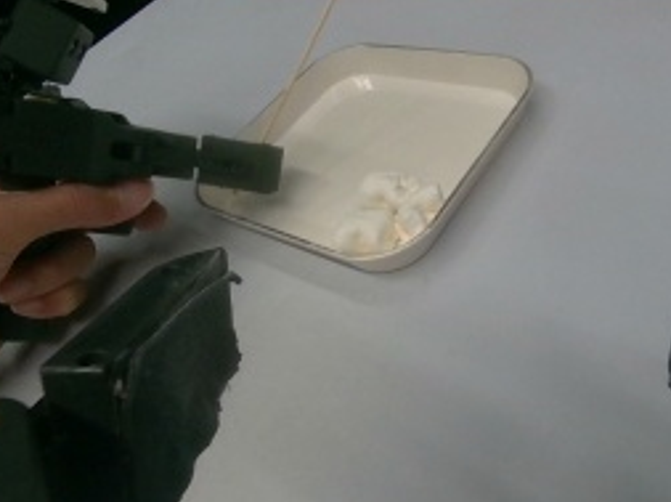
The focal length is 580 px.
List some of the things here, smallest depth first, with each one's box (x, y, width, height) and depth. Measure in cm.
1. white cotton ball: [395, 205, 35, 37], 24.8 cm
2. white cotton ball: [403, 183, 43, 35], 25.2 cm
3. white cotton ball: [334, 207, 61, 48], 25.6 cm
4. white cotton ball: [358, 173, 42, 32], 27.2 cm
5. white tray: [199, 45, 331, 226], 32.2 cm

